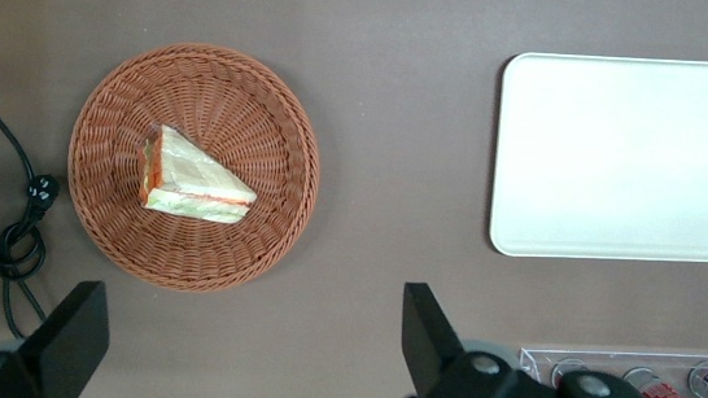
**Question:** would 76 cm of forward travel leave the gripper short of the sandwich
(Y/N)
**Answer:** N.

**Question:** Would lining up on the sandwich mean heading right? (Y/N)
**Answer:** N.

